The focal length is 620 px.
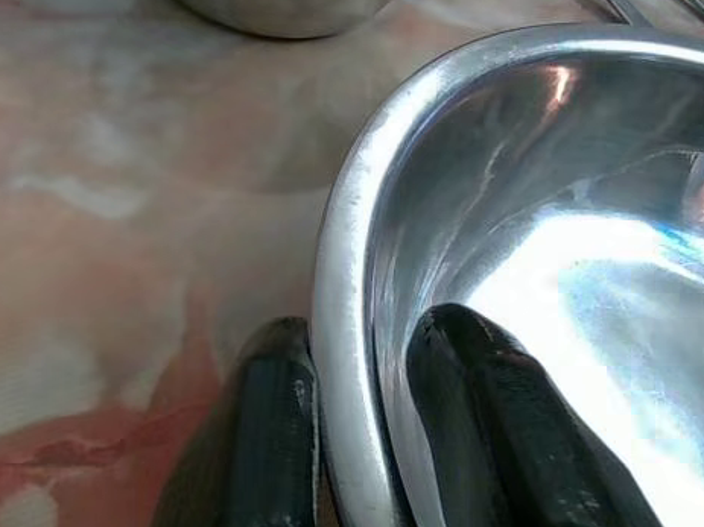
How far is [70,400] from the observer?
113 millimetres

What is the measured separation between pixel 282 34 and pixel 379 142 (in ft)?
0.338

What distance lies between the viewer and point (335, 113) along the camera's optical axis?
0.177 meters

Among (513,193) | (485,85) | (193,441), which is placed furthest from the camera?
(513,193)

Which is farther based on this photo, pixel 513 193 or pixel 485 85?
pixel 513 193

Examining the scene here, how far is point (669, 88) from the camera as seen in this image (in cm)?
14.2

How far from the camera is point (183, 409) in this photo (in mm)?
117

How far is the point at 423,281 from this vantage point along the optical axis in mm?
135

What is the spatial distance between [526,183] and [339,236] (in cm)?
7.3

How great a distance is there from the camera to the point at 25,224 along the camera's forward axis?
0.438ft

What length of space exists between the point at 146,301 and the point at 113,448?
0.033m

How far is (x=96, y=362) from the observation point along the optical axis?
0.389 feet

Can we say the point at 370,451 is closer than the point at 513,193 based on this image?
Yes

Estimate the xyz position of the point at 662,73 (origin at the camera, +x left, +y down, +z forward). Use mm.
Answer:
(-67, -41, 140)

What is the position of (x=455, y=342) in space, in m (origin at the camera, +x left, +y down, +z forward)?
(-0.013, 0.010, 0.081)

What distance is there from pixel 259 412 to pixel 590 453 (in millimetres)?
35

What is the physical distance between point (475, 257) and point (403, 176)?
4.8 cm

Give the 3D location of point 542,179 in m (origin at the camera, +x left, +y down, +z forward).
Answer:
(-0.045, -0.020, 0.150)

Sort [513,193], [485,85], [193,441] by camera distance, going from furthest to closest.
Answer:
[513,193] > [485,85] > [193,441]

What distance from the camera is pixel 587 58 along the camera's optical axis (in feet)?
0.429

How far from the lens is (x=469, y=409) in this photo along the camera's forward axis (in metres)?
0.071

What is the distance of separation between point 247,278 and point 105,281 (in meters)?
0.030

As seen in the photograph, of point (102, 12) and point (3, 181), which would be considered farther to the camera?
point (102, 12)
